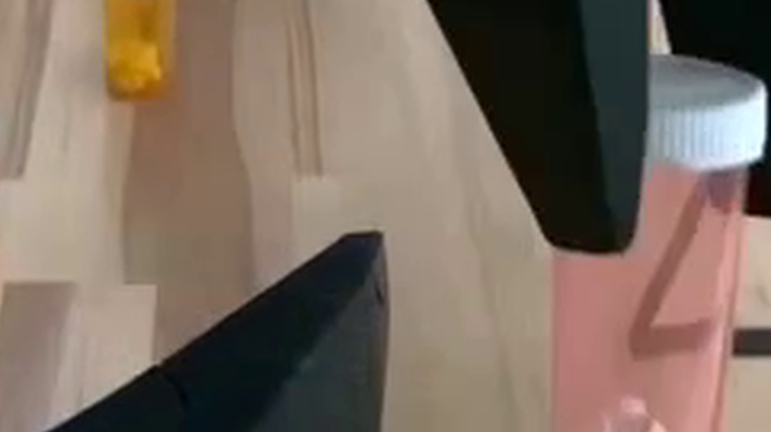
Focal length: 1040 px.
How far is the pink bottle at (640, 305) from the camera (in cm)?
12.6
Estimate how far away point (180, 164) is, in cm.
36.3
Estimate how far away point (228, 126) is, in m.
0.380
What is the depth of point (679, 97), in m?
0.118
